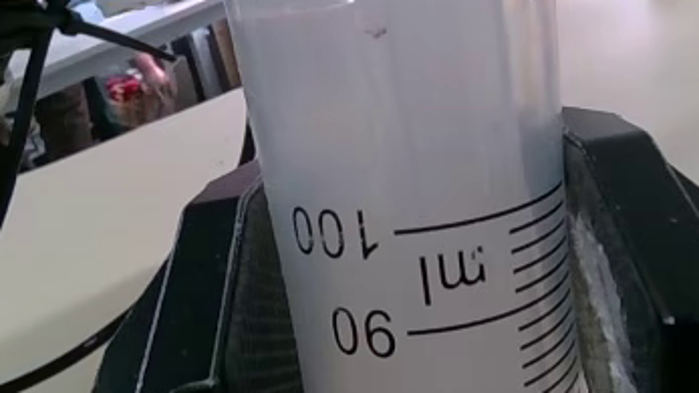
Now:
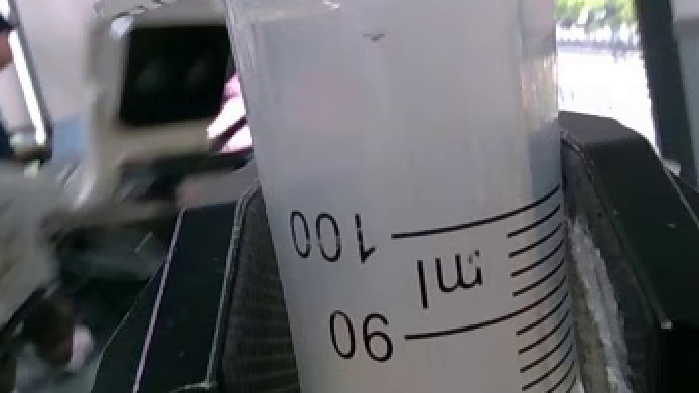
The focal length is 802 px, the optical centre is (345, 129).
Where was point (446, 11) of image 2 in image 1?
moved
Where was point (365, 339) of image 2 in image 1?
moved
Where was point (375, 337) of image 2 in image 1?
moved
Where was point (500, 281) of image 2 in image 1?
moved
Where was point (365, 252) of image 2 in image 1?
moved
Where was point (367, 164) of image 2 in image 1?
moved
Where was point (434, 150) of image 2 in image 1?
moved
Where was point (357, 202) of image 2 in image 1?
moved
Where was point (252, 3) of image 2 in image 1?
moved
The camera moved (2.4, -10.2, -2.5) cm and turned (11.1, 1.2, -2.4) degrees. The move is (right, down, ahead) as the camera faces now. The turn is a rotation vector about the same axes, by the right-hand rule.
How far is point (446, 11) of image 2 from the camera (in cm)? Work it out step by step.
In image 1: it moved, so can't triangulate
Estimated depth ≈ 7.5 cm
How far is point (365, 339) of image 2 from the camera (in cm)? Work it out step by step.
In image 1: it moved, so can't triangulate
Estimated depth ≈ 8.1 cm
